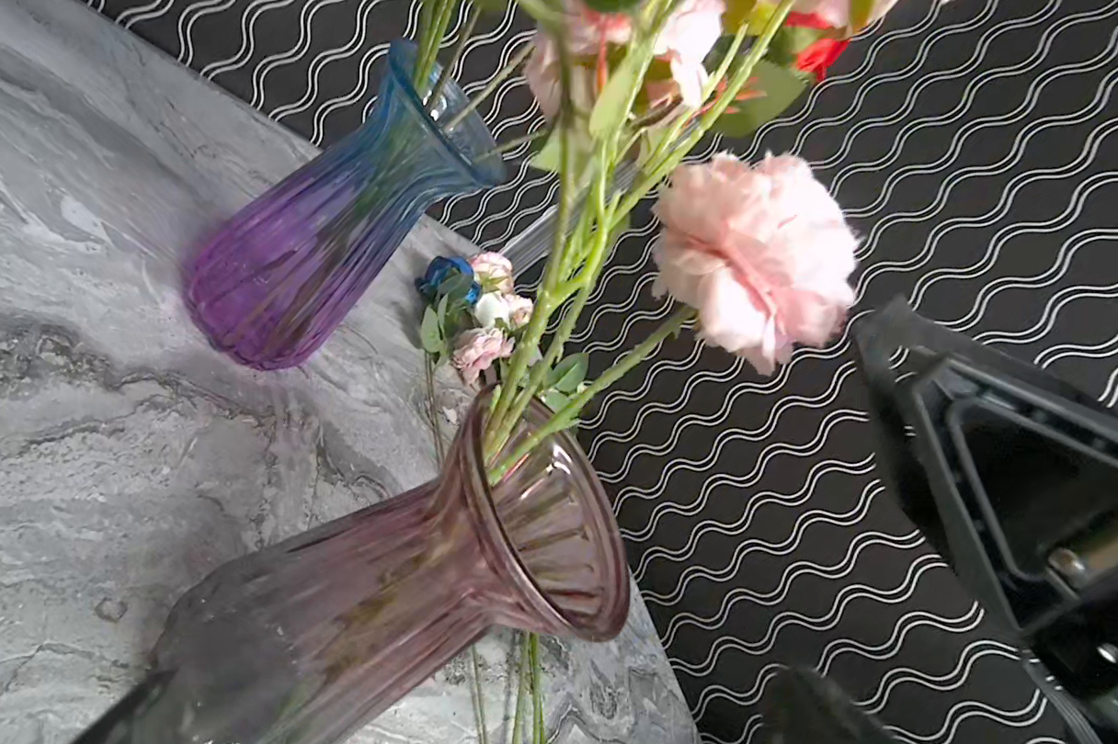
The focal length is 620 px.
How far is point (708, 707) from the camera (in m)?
0.731
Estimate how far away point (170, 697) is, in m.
0.091
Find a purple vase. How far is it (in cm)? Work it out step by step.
Pixel: (294, 257)
Opposite edges: (222, 350), (463, 93)
Apparent span = sqrt((463 - 222)^2 + (350 - 93)^2) = 352 px
True span ≈ 22.8 cm
Distance from the camera = focal length * true span / apparent span = 620 * 22.8 / 352 = 40.2 cm
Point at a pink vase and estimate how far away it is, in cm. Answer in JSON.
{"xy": [319, 625], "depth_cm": 24.9}
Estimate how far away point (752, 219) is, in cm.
21.0
